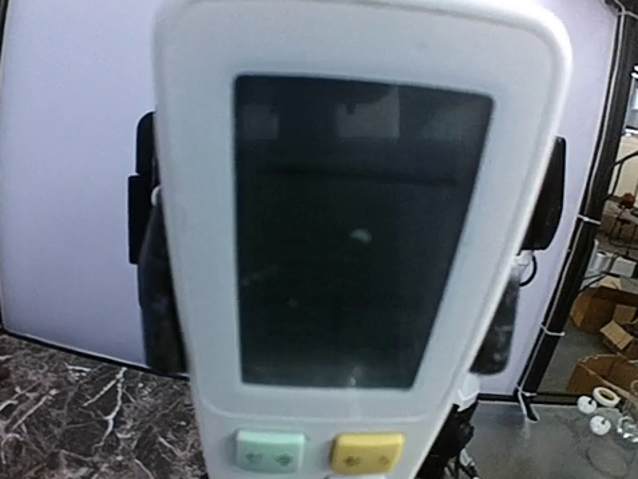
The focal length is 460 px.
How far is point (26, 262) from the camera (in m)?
0.734
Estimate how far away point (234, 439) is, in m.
0.062
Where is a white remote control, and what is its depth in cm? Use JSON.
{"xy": [356, 122], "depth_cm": 4.1}
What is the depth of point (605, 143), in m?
0.602
